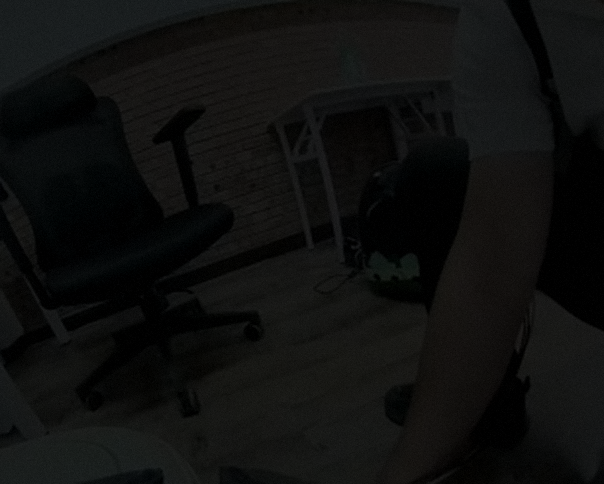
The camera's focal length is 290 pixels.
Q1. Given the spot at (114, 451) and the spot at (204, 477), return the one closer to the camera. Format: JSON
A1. {"value": "spot at (114, 451)"}

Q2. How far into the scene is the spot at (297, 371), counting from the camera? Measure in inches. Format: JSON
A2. {"value_in": 29.8}

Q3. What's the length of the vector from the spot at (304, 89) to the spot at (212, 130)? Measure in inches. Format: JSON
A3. {"value_in": 22.9}

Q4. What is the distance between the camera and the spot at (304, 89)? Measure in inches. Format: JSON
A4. {"value_in": 70.1}

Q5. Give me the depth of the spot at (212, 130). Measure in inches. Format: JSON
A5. {"value_in": 64.4}

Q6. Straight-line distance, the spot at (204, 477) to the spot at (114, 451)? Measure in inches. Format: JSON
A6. {"value_in": 19.2}

